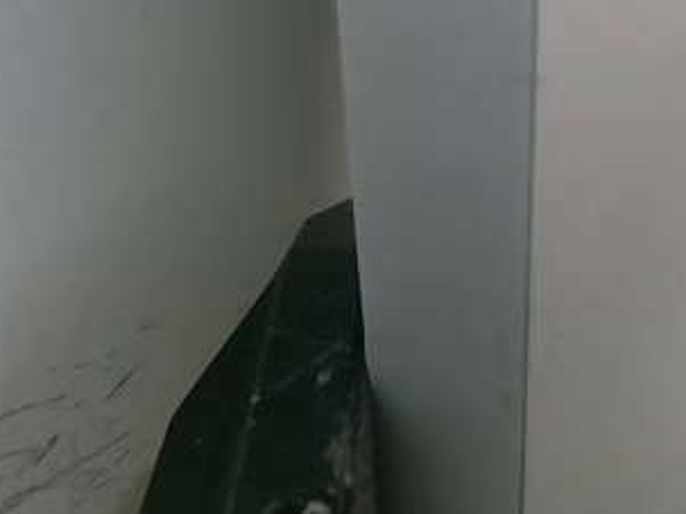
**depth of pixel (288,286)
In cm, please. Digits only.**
7.4

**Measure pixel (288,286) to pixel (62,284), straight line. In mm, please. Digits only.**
27

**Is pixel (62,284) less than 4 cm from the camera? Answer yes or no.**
no

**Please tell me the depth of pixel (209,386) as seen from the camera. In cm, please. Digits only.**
6.7

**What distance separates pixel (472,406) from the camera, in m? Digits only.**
0.061

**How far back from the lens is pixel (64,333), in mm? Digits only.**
91

